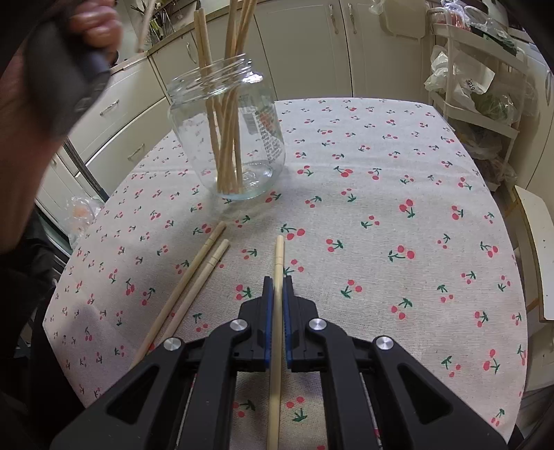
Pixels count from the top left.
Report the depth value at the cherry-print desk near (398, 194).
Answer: Around 15.5 centimeters
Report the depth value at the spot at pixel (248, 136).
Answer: Around 14.4 centimeters
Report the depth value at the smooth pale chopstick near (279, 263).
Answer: Around 14.1 centimeters
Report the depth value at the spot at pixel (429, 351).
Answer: Around 8.2 centimeters
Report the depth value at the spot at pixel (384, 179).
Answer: Around 16.8 centimeters
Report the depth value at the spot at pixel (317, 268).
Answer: Around 13.5 centimeters
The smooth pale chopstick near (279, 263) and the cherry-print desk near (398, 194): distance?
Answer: Around 11.3 centimeters
